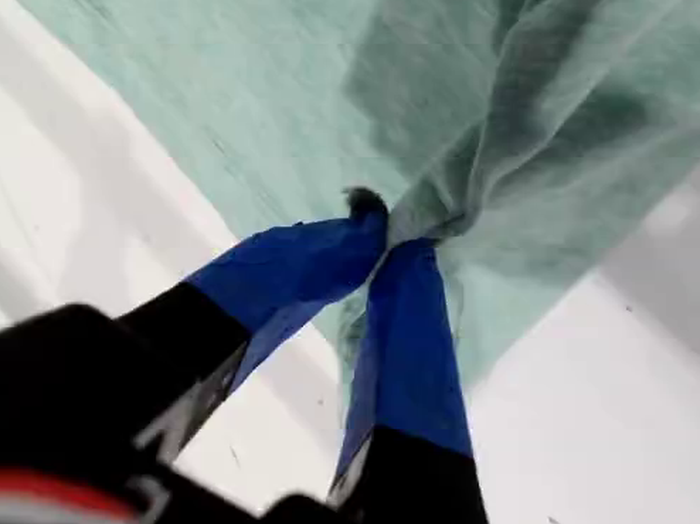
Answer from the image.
> Can you tell if the point at x=243, y=179 is more than 20 centimeters away from the camera? (Y/N)
Y
> From the camera's viewpoint, is the point at x=75, y=97 closer in than the point at x=632, y=279? (Y/N)
N
> So how far away from us is the point at x=148, y=36 in this picture (cm)?
28.2 centimeters
> Could you estimate how far the point at x=157, y=224 is from the camera (cm)?
34.2 centimeters
